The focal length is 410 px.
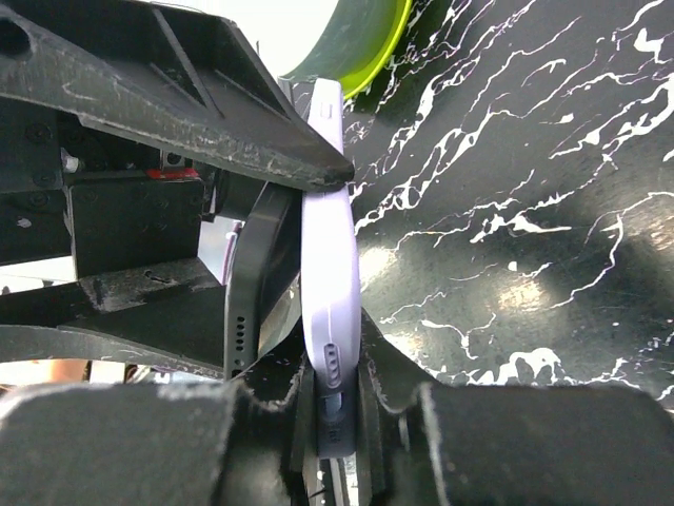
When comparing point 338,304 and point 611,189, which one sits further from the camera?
point 611,189

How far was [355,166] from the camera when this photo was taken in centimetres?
39.6

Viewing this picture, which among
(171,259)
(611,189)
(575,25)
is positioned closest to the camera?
(171,259)

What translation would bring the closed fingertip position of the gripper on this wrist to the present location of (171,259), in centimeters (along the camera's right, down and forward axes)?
(-7.2, -1.8, 3.0)

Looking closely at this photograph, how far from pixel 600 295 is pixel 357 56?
0.28 m

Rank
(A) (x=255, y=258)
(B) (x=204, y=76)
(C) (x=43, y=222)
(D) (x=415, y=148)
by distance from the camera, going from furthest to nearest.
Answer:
(D) (x=415, y=148) > (C) (x=43, y=222) > (B) (x=204, y=76) > (A) (x=255, y=258)

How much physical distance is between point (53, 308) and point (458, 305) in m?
0.23

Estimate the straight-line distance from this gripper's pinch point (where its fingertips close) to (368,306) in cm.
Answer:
20.5

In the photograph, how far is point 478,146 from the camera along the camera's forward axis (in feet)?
0.93

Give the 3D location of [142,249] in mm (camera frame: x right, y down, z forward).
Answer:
(-81, -3, 168)

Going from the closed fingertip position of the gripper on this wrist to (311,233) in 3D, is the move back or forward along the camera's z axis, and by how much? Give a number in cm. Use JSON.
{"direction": "back", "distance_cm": 5.3}

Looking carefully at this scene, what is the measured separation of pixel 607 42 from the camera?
0.22 m

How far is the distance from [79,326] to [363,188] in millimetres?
279

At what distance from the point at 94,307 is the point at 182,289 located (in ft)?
0.10

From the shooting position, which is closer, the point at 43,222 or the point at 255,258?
the point at 255,258

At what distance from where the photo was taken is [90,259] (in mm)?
156

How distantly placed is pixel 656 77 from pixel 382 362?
0.22 m

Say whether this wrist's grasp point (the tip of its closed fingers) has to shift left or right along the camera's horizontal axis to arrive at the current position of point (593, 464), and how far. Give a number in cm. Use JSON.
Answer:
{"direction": "right", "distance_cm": 2.0}

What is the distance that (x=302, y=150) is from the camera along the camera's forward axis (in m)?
0.10

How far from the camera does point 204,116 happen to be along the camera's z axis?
10.0 cm

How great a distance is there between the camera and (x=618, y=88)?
21.6cm

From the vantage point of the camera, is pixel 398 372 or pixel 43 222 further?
pixel 43 222

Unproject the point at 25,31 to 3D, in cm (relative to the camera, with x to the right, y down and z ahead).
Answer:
(-6.8, -4.9, 8.8)

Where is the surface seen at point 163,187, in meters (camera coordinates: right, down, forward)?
(-0.069, -0.027, 0.160)

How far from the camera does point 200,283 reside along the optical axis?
172 mm

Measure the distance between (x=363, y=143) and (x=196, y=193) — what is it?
24.8cm

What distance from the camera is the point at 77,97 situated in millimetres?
94
